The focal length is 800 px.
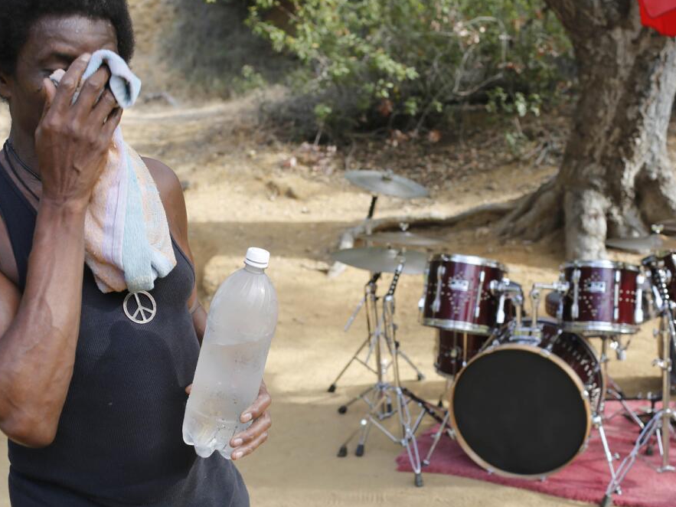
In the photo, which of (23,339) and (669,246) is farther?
(669,246)

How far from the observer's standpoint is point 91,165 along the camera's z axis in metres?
1.31

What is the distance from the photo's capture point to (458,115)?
12.0 meters

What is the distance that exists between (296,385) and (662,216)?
4186 mm

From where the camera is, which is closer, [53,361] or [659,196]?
[53,361]

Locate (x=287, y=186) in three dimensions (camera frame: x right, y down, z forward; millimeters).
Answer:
(-664, -881, 10523)

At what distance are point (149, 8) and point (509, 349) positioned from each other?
19.0 meters

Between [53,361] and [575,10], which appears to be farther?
[575,10]

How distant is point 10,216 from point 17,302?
0.52ft

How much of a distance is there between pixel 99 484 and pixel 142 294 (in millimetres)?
361

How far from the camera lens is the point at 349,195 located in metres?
10.5

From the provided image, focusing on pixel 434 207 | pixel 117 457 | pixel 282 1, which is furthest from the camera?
pixel 282 1

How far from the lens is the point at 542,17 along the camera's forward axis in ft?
36.9

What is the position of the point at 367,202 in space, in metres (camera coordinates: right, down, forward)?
(0.37, -0.65, 10.23)

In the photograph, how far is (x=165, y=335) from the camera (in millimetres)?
1540

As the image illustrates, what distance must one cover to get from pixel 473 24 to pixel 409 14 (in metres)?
0.91

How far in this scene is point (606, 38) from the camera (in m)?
7.69

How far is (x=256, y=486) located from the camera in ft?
14.8

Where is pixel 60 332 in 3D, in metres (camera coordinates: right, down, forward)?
(-0.45, 0.13, 1.30)

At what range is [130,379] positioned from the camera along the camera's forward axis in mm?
1491

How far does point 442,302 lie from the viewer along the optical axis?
480 centimetres

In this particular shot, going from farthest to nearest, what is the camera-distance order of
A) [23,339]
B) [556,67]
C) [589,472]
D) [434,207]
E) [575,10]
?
1. [556,67]
2. [434,207]
3. [575,10]
4. [589,472]
5. [23,339]

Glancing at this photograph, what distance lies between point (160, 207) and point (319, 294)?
250 inches
